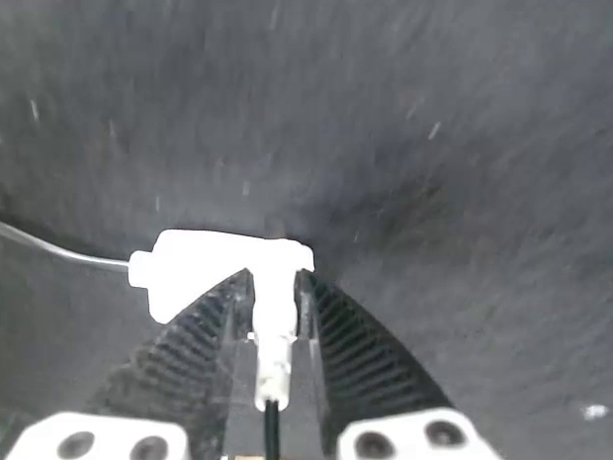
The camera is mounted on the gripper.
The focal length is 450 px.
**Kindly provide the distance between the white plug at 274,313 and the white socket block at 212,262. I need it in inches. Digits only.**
1.2

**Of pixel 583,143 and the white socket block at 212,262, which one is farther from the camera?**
white socket block at 212,262

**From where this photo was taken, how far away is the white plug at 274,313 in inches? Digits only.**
4.9

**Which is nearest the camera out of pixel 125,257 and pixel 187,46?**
pixel 187,46

